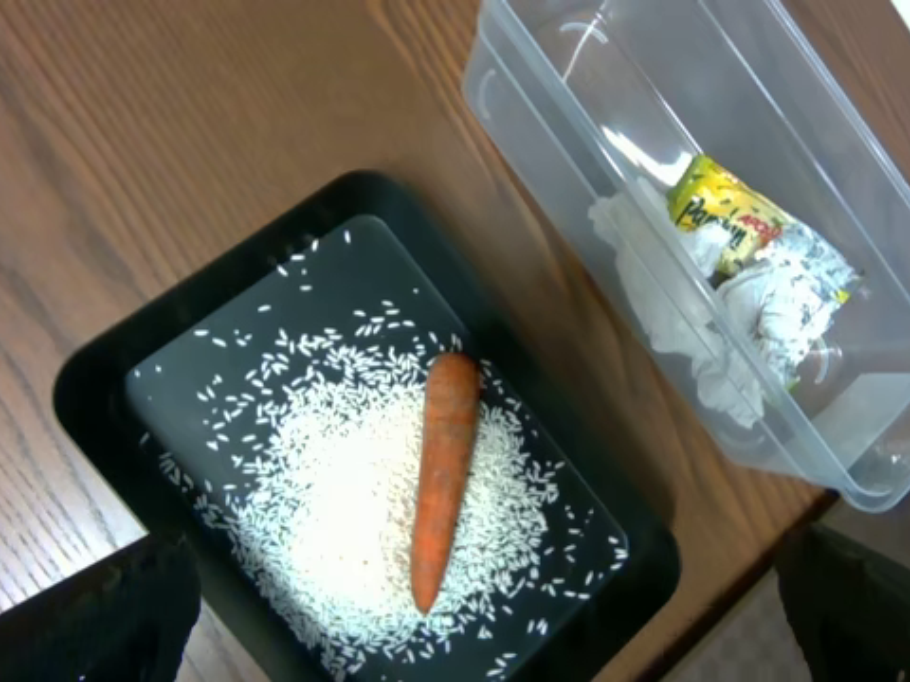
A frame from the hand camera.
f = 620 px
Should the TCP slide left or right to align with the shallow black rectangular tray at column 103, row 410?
Left, no doubt.

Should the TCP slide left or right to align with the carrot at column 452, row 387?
Left, no doubt.

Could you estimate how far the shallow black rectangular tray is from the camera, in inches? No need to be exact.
About 11 inches.

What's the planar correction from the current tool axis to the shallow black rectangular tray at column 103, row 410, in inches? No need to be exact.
Go 7 inches to the left and 3 inches down.

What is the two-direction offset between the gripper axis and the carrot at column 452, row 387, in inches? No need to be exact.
The in-plane displacement from the gripper axis to the carrot at column 452, row 387 amounts to 1 inch to the left and 3 inches down.

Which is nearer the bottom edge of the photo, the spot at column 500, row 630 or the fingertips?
The spot at column 500, row 630 is closer to the bottom edge than the fingertips.

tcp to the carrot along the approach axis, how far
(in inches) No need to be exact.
8 inches.

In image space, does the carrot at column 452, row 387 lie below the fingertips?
No.

